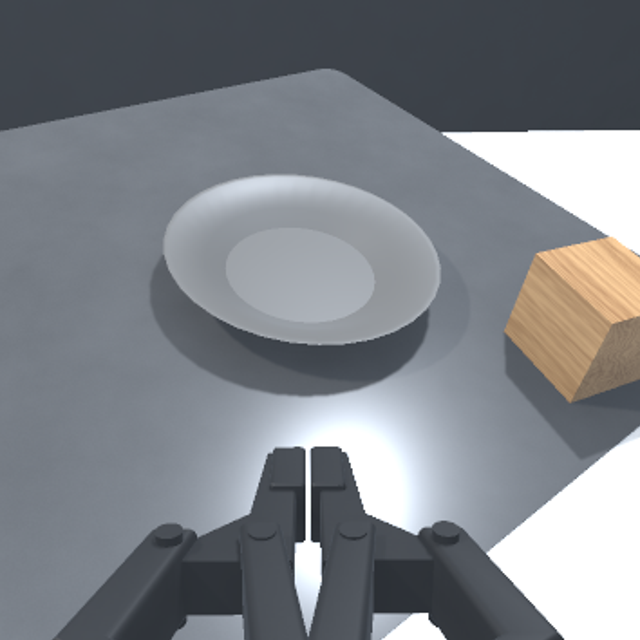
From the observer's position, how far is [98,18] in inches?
28.93

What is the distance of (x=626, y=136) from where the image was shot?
563mm

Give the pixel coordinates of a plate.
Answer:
(302, 259)

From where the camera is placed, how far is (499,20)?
869mm

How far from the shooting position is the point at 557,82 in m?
0.958

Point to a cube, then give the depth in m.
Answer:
[593,317], 0.307 m

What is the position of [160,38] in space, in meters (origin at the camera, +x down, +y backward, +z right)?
(-0.310, -0.767, -0.177)

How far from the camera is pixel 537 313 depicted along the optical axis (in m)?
0.338

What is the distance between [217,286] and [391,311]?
0.085 meters

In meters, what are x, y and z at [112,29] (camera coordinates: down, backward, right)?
(-0.312, -0.747, -0.223)

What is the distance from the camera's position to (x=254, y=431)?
0.968ft

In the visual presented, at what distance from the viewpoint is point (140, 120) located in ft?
1.555

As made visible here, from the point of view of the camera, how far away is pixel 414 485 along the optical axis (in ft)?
0.940

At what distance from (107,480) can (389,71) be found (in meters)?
0.729
